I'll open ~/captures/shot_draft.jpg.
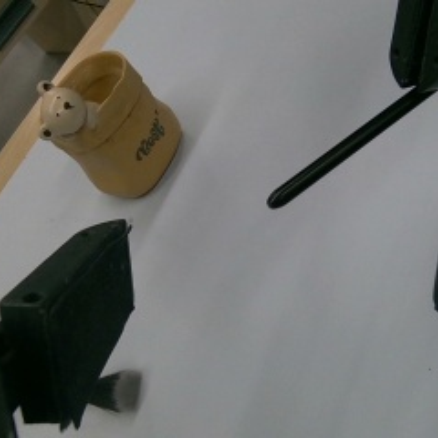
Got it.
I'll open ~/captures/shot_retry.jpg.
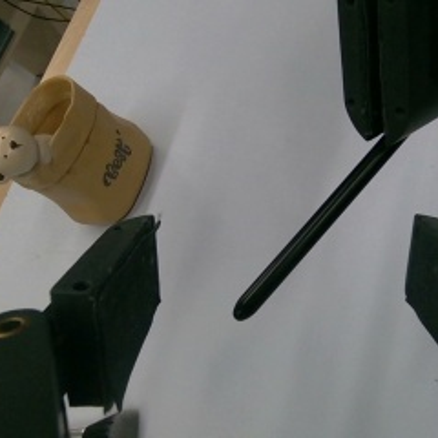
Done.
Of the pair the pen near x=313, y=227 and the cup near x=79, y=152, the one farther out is the cup.
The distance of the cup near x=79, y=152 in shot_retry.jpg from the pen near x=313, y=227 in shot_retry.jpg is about 191mm.
